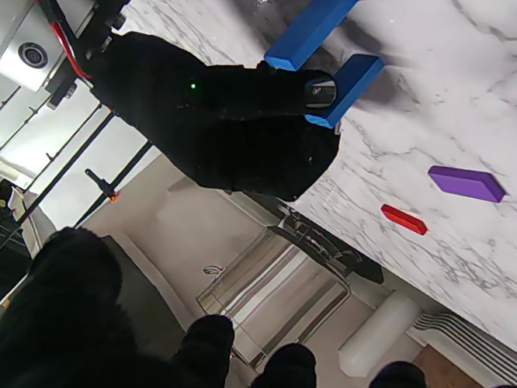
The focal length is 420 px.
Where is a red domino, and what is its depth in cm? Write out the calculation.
Location: (407, 220)
Edges: (381, 208), (427, 230)
Span in pixels = √((427 − 381)² + (230 − 208)²) = 51 px
Real span ≈ 4.7 cm
Distance = focal length × real span ÷ span in pixels = 420 × 4.7 ÷ 51 = 38.7 cm
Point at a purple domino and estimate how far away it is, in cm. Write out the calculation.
Location: (463, 181)
Edges: (430, 174), (504, 190)
Span in pixels = √((504 − 430)² + (190 − 174)²) = 76 px
Real span ≈ 4.6 cm
Distance = focal length × real span ÷ span in pixels = 420 × 4.6 ÷ 76 = 25.4 cm
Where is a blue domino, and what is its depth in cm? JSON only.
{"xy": [328, 7], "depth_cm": 18.8}
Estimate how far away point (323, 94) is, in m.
0.202
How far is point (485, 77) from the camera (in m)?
0.174
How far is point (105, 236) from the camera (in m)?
1.141
